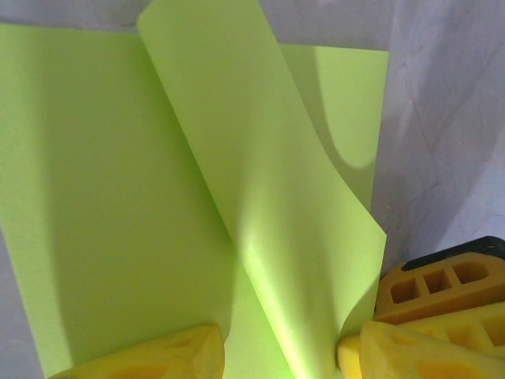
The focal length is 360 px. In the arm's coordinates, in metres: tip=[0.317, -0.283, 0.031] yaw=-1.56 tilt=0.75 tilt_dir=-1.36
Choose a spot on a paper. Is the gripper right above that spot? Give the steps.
Paper: pixel (310, 245)
Spot straight below the gripper: (281, 336)
Gap right in the image ≈ 0.007 m
Gap up in the image ≈ 0.025 m
Image right, in the arm's axes = (cos(yaw), sin(yaw)) = (cos(-1.56), sin(-1.56)) = (0.011, -1.000)
Image up, in the arm's axes = (-sin(yaw), cos(yaw)) = (1.000, 0.011)
Move = gap right · image right + gap up · image up = 0.007 · (0.011, -1.000) + 0.025 · (1.000, 0.011) = (0.025, -0.007) m
Goal = tip + move = (0.317, -0.283) + (0.025, -0.007) = (0.342, -0.290) m
Distance to move = √(0.025² + (-0.007)²) = 0.026 m
Lined up (within 0.02 m)? 0.026 ≥ 0.02, so no
